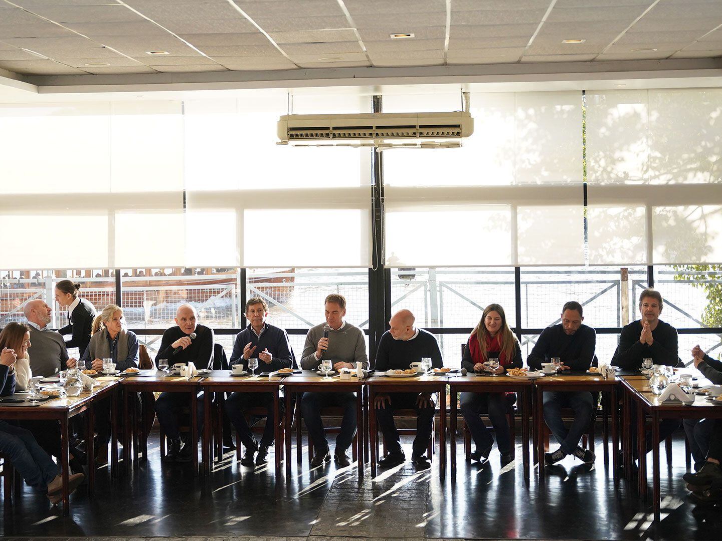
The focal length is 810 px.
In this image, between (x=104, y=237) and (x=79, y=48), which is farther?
(x=104, y=237)

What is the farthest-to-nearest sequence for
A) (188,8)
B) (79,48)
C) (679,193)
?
(679,193), (79,48), (188,8)

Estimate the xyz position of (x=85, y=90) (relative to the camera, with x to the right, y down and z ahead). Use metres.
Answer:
(-2.31, -1.51, 6.81)

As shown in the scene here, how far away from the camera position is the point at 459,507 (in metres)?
5.18

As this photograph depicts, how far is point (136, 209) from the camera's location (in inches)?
298

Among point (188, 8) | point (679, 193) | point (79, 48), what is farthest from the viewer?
point (679, 193)

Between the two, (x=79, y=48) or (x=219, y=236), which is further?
(x=219, y=236)

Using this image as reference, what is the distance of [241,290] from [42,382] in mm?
2196

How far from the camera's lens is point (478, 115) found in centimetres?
724

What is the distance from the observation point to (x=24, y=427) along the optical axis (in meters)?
5.74

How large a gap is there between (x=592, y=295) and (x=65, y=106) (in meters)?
5.18

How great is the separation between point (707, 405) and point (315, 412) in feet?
9.30

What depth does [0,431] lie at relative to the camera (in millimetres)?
5280

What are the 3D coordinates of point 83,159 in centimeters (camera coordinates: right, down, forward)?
(-259, -104, 756)

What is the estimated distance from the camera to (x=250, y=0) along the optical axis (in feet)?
15.2

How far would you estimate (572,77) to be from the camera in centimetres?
664

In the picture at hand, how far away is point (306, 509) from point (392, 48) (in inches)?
129

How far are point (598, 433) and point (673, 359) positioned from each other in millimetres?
1160

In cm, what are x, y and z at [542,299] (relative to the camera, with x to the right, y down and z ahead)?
(169, 27, 756)

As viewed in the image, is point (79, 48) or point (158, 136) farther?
point (158, 136)

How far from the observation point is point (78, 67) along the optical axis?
21.2 ft

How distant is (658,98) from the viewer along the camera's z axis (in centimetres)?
720

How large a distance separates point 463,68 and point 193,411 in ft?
11.3
